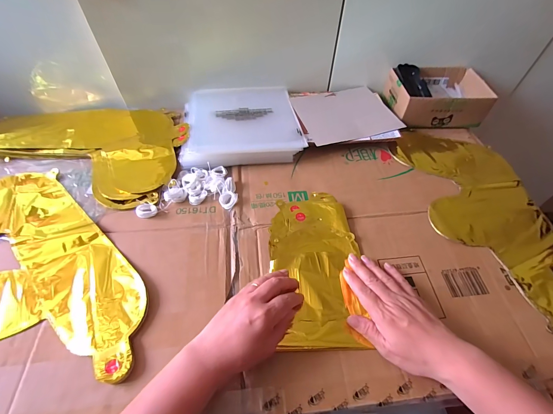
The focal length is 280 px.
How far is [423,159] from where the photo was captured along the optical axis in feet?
1.799

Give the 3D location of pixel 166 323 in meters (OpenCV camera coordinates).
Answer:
(-0.141, 0.149, 0.363)

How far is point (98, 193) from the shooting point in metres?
0.478

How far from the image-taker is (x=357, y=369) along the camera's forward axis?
0.341m

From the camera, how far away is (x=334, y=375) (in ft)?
1.103

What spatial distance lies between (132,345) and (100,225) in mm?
201

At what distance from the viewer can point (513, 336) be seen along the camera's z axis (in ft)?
1.206

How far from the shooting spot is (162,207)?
1.541 ft

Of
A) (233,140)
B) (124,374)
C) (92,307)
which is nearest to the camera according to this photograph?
(124,374)

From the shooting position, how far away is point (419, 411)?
1.349ft

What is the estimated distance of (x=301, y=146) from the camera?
0.526 metres

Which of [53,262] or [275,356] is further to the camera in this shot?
[53,262]

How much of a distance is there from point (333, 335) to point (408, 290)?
0.375 ft

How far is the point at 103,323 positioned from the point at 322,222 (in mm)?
327

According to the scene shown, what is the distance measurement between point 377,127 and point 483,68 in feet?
1.346

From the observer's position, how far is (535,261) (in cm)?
42.4

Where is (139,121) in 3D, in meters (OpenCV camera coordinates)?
(-0.317, -0.198, 0.662)

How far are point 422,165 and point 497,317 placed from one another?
0.278 m

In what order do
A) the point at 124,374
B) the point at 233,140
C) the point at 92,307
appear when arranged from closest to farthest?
1. the point at 124,374
2. the point at 92,307
3. the point at 233,140

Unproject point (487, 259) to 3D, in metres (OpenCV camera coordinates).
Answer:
(0.318, 0.079, 0.429)

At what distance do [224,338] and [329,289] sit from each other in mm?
159

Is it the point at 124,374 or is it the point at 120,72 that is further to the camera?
the point at 120,72

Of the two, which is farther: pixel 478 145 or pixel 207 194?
pixel 478 145
